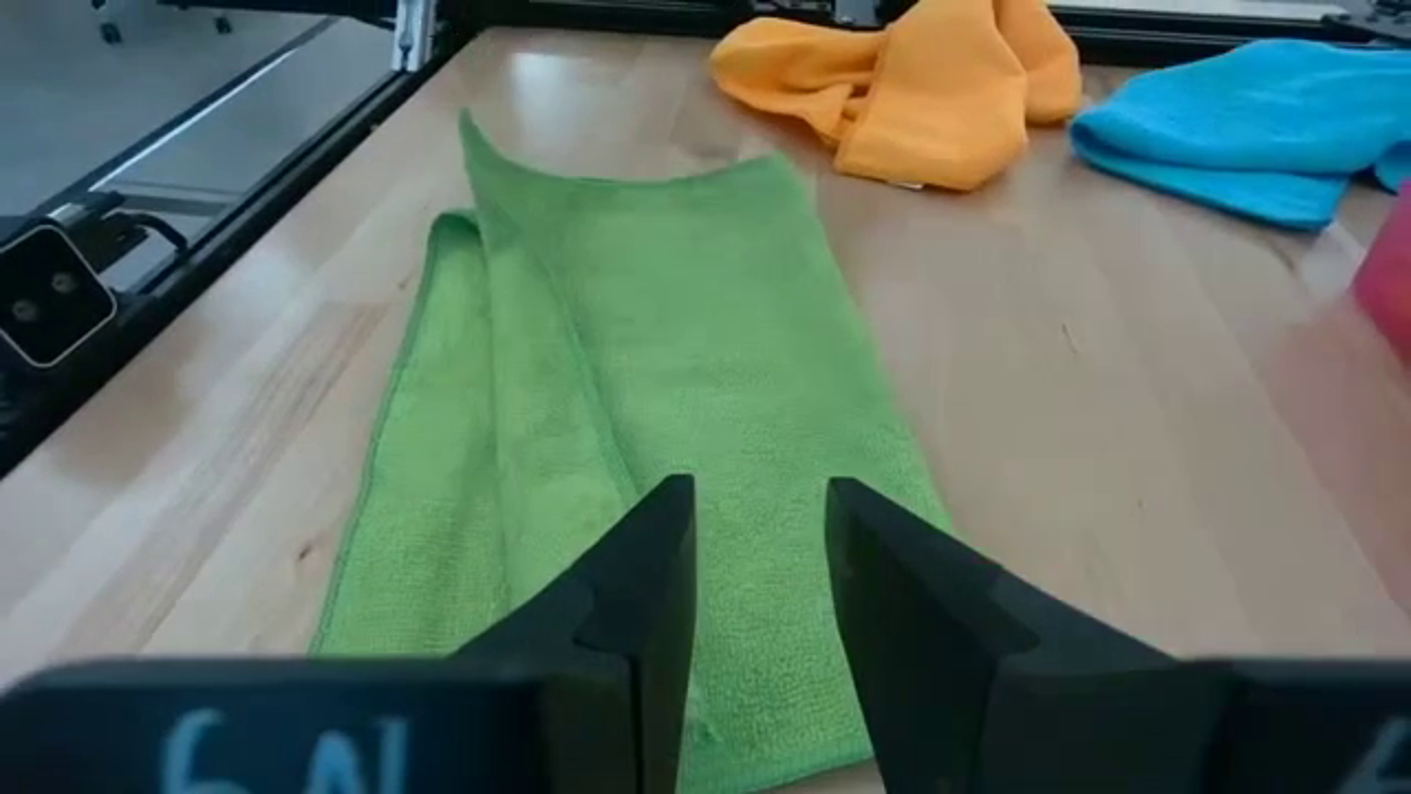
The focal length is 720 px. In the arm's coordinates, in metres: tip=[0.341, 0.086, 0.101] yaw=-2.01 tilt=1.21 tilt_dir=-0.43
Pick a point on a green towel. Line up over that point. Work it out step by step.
Green towel: pixel (640, 349)
Spot straight below the gripper: (757, 779)
Error right in the image: about -0.042 m
Error up in the image: about 0.165 m
Image right, in the arm's axes = (cos(yaw), sin(yaw)) = (cos(-2.01), sin(-2.01)) = (-0.425, -0.905)
Image up, in the arm's axes = (-sin(yaw), cos(yaw)) = (0.905, -0.425)
Move = error right * image right + error up * image up = -0.042 * (-0.425, -0.905) + 0.165 * (0.905, -0.425) = (0.167, -0.032) m
Target = tip + move = (0.341, 0.086) + (0.167, -0.032) = (0.508, 0.054) m
Length of the move = sqrt(0.167^2 + (-0.032)^2) = 0.170 m
Lined up before moving (within 0.02 m)? 0.170 >= 0.02, so no
